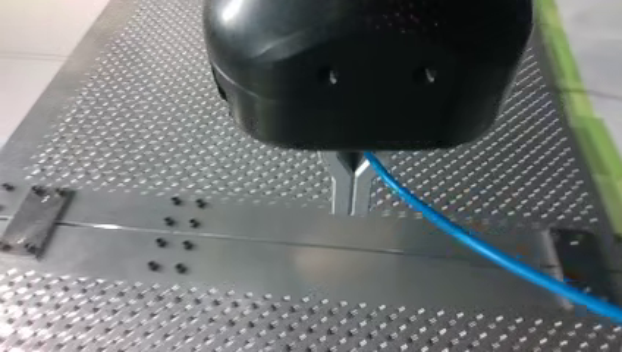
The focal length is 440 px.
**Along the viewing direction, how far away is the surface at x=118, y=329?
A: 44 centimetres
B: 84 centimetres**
A

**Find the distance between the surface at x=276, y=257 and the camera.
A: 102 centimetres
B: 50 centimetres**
B

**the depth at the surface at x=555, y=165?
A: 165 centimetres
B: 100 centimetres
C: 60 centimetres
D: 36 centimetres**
C

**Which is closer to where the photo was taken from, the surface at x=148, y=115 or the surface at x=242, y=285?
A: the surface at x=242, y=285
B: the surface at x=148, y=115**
A

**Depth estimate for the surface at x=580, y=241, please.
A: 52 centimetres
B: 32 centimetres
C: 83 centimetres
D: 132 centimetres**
A

